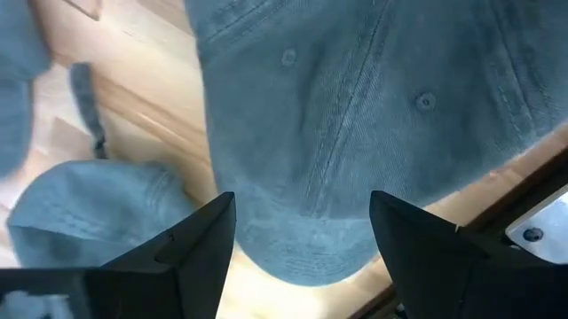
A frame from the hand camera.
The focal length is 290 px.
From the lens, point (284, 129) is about 0.141 metres away.
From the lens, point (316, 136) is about 0.132 metres away.
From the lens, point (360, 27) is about 0.116 metres away.
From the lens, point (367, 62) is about 0.117 metres away.
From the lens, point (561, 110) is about 0.094 metres away.
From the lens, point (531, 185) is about 0.174 metres away.
